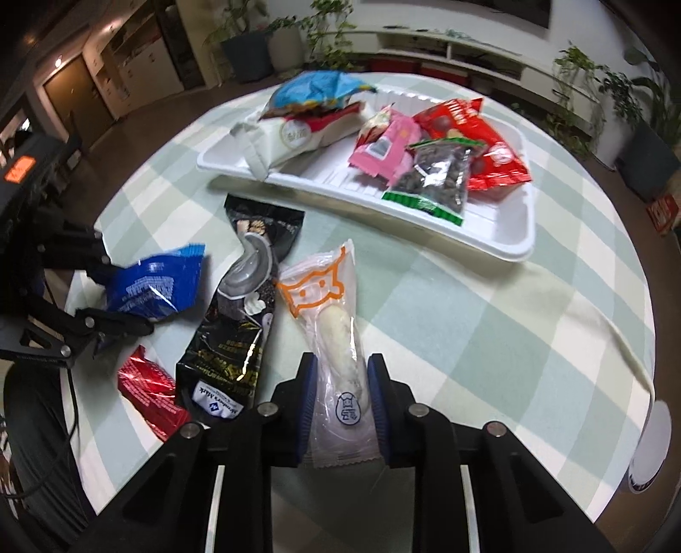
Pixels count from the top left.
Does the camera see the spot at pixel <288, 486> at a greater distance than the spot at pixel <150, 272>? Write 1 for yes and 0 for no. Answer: 0
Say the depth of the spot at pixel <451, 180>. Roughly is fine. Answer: 155 mm
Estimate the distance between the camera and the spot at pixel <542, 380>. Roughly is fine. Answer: 117 mm
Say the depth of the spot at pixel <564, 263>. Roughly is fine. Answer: 147 mm
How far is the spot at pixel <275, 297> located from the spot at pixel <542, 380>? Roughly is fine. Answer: 174 mm
